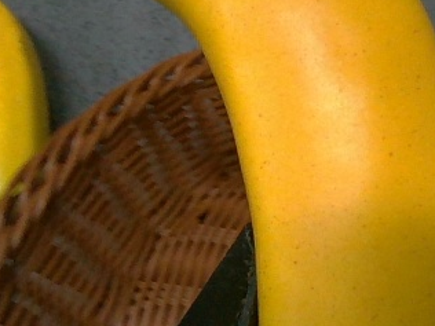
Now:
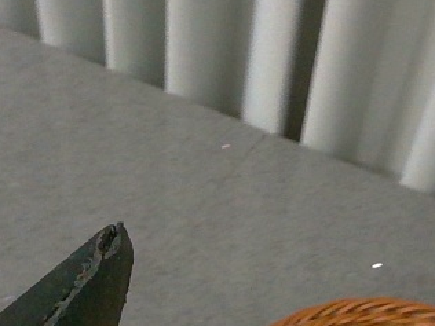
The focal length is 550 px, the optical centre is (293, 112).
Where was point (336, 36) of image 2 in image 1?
out of view
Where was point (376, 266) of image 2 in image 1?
hidden
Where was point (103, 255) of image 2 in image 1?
on the gripper
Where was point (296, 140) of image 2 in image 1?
out of view
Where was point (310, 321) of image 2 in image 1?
[193, 65]
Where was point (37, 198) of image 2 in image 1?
out of view
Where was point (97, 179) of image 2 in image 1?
out of view
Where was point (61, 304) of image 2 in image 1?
on the gripper
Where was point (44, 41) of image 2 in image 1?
out of view
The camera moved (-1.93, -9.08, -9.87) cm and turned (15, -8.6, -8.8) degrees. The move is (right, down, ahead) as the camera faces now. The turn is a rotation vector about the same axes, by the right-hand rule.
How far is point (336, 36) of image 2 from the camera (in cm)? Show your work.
Match in image 1: out of view, so can't triangulate
Depth by eye: about 51.0 cm
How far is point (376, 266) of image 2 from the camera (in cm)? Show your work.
Match in image 1: hidden, so can't triangulate
Depth by eye: about 46.7 cm
